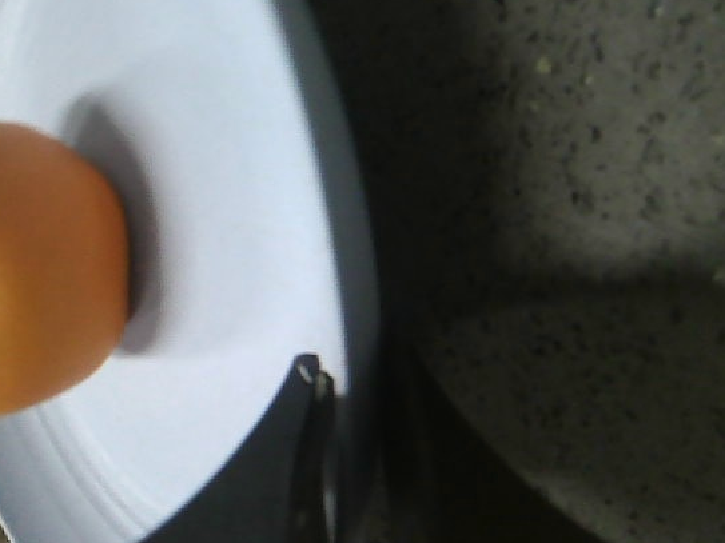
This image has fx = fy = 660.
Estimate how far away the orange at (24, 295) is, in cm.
15.6
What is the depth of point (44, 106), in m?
0.20
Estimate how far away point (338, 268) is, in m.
0.10
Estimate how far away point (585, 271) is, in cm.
11.7
